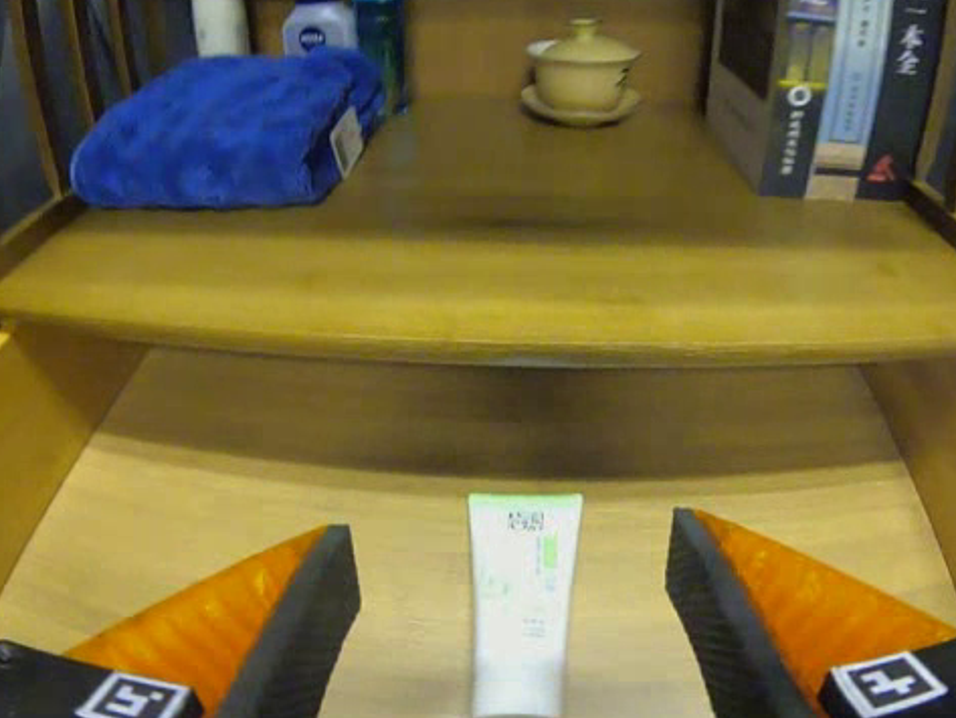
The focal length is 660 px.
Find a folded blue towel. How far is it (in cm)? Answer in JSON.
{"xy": [227, 132], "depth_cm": 34.5}
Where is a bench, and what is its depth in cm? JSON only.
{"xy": [490, 276], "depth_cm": 30.5}
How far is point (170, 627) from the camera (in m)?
0.090
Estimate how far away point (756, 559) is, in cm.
11.7
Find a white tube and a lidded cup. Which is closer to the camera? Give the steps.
White tube: pixel (524, 611), depth ≈ 25.5 cm
Lidded cup: pixel (583, 65), depth ≈ 45.5 cm
Depths: 25.5 < 45.5
Closer: white tube
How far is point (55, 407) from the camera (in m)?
0.321
